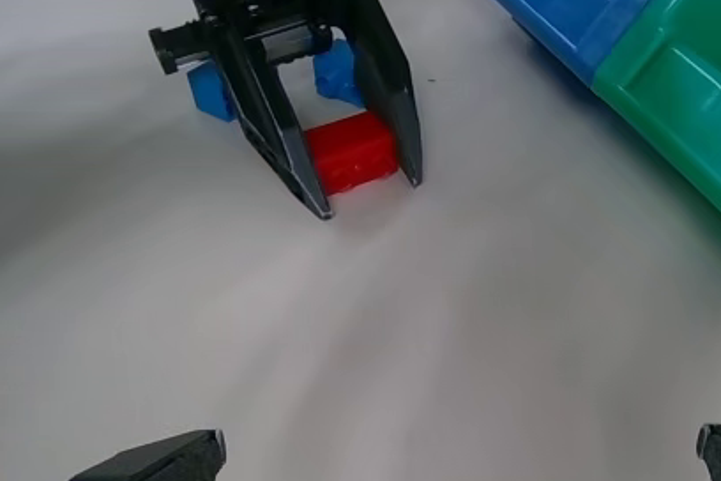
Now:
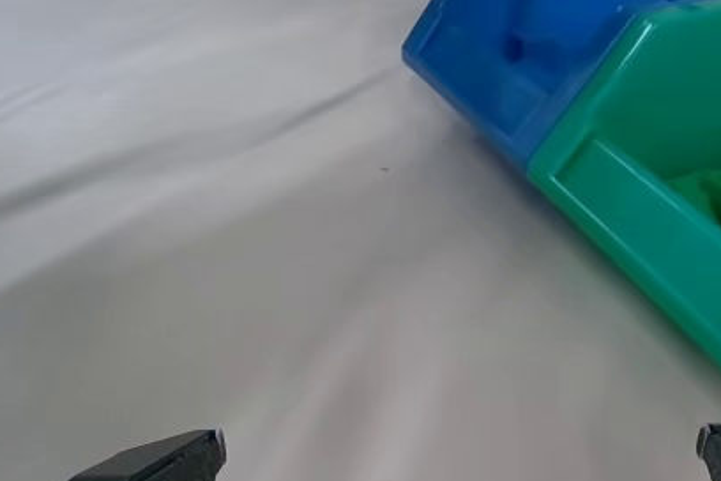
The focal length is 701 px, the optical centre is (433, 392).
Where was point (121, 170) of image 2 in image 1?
[151, 78]
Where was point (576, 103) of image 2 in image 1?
[653, 5]
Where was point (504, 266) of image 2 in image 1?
[565, 186]
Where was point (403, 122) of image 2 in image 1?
[450, 31]
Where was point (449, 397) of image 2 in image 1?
[511, 323]
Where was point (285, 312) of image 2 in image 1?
[333, 231]
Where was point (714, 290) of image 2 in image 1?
out of view
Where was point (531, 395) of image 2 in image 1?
[597, 323]
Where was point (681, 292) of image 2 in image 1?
out of view
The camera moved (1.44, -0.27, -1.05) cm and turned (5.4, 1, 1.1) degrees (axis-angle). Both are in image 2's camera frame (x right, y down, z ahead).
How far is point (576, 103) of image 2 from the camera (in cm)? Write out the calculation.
In image 1: (653, 5)
Lens distortion: small
Corrected for the turn = (653, 5) rotated by (-5.4, -1, -1.1) degrees = (624, 85)
Parallax in x = 624 - 576 = 48 px
Pixels from centre = 624 - 433 = 191 px
Depth = (focal length * move right - pixels from centre * move ahead) / parallax = (701 * 1.44 - 191 * (-1.05)) / 48 = (1009.44 - (-200.55)) / 48 = 1209.99 / 48 = 25.2 cm
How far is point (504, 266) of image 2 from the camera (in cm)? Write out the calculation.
In image 1: (565, 186)
Lens distortion: small
Corrected for the turn = (565, 186) rotated by (-5.4, -1, -1.1) degrees = (546, 254)
Parallax in x = 546 - 504 = 42 px
Pixels from centre = 546 - 433 = 113 px
Depth = (focal length * move right - pixels from centre * move ahead) / parallax = (701 * 1.44 - 113 * (-1.05)) / 42 = (1009.44 - (-118.65)) / 42 = 1128.09 / 42 = 26.9 cm
